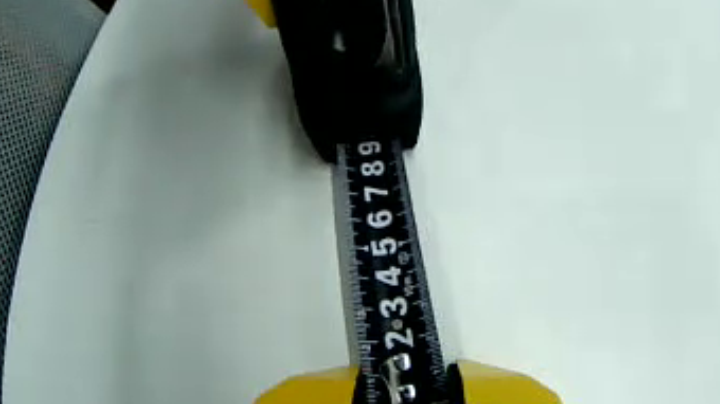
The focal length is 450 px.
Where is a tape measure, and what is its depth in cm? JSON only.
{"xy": [401, 354], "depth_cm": 11.9}
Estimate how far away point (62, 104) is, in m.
0.23
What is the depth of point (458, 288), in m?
0.14
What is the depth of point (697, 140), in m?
0.17
